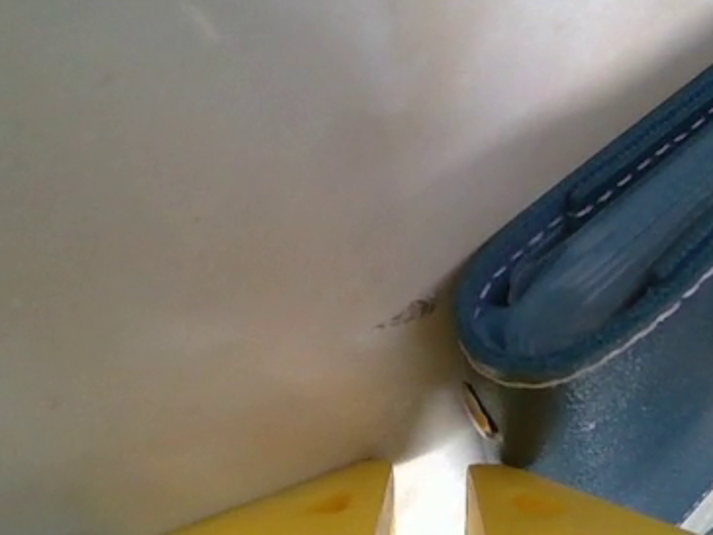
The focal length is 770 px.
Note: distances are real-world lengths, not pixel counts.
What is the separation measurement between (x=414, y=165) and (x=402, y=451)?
1.71 inches

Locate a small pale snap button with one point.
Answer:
(480, 412)

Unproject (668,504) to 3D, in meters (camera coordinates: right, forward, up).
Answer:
(0.057, 0.138, -0.043)

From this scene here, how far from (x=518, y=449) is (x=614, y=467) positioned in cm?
2.2

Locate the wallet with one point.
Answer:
(692, 259)

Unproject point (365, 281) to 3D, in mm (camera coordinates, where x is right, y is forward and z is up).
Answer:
(1, 69, -1)

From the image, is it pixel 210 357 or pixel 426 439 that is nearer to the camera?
pixel 210 357

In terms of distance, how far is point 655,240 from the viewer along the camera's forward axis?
74mm

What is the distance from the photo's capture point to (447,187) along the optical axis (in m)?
0.068

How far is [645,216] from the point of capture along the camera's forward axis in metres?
0.075

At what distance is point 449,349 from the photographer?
87mm

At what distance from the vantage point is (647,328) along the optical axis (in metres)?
0.072

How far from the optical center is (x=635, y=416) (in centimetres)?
8.9

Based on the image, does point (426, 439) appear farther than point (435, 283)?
Yes

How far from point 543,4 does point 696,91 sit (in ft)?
0.100

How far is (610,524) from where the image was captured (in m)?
0.074

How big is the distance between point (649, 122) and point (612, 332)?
0.025 m

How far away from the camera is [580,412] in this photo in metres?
0.076
